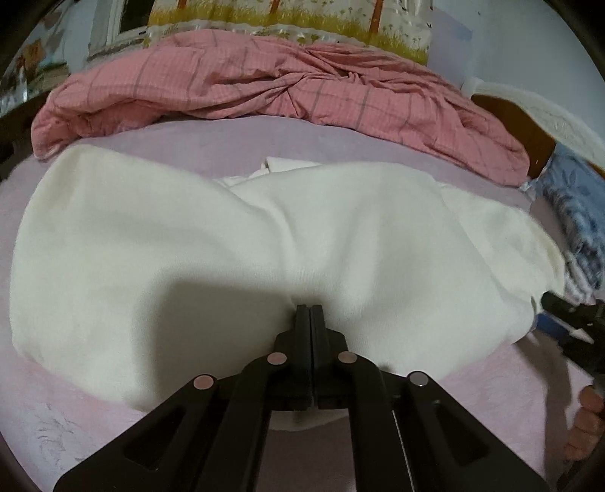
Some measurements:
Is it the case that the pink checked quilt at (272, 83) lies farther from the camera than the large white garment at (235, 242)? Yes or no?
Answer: Yes
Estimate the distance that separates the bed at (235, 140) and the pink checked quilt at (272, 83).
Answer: 23.4cm
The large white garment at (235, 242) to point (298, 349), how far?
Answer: 7.4cm
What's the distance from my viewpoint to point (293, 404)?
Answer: 6.4cm
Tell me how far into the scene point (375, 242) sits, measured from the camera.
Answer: 14.4cm
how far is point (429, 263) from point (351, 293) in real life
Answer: 5.7cm
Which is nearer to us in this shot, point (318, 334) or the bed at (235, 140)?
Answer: Point (318, 334)
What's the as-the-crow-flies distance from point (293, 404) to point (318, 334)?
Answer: 3.5cm
